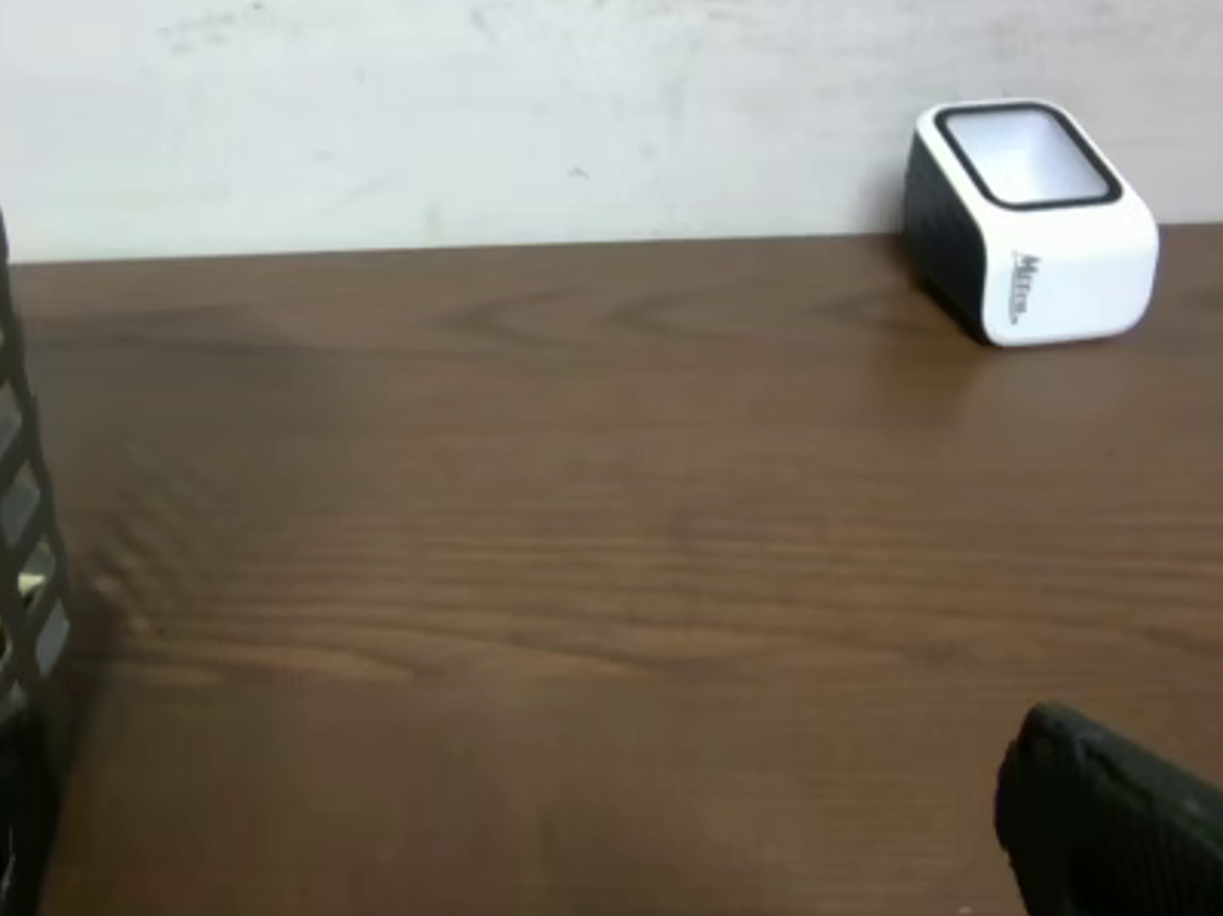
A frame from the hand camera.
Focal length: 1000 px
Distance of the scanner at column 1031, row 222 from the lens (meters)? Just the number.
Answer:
0.46
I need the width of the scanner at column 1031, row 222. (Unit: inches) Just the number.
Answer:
5
